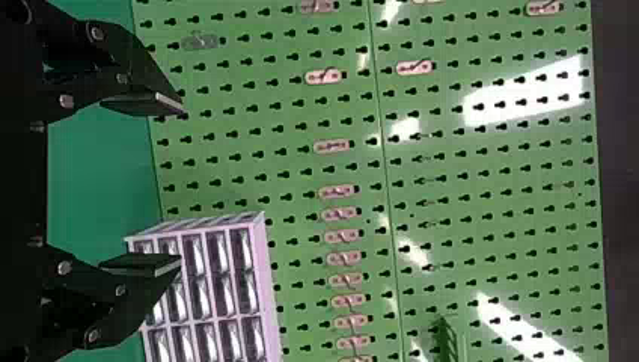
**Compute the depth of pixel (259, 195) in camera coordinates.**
It's roughly 0.712 metres from the lens.

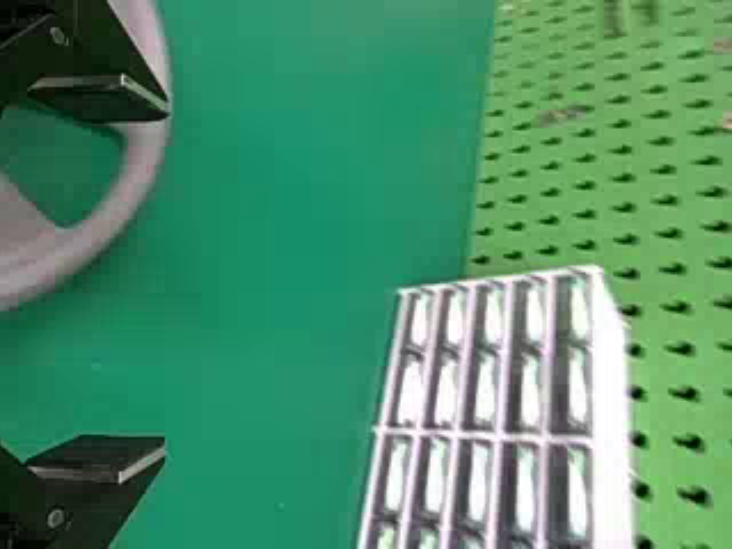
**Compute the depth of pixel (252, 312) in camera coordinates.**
It's roughly 0.401 metres from the lens.

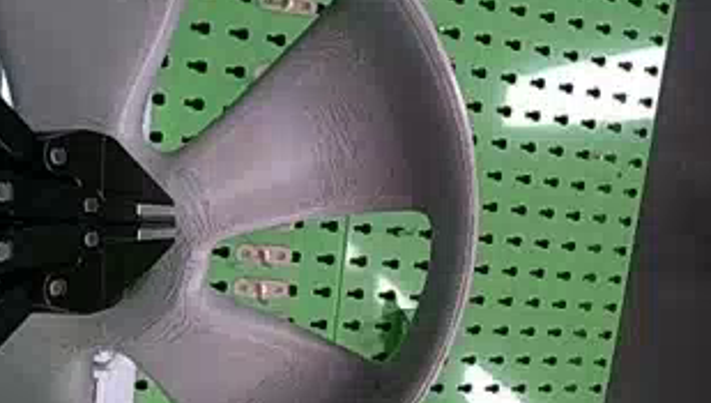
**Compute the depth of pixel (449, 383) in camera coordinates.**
It's roughly 0.788 metres from the lens.

